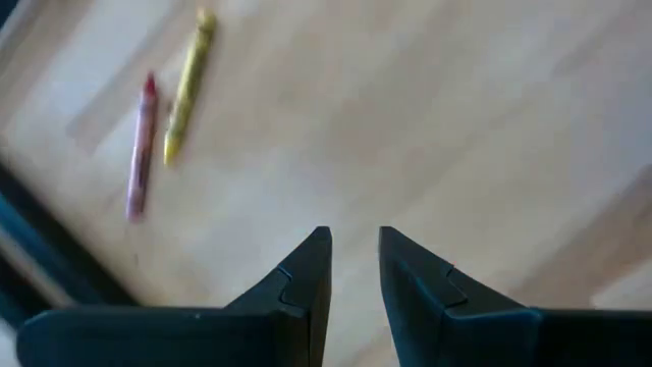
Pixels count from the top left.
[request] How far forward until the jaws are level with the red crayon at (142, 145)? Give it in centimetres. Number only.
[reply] 10.7
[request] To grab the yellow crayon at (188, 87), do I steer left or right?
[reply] left
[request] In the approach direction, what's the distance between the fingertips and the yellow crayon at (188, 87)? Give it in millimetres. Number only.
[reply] 107
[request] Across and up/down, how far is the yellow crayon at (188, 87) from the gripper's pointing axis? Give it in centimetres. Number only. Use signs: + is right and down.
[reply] (-9.3, -4.4)
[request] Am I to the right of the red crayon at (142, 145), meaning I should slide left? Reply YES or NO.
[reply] YES
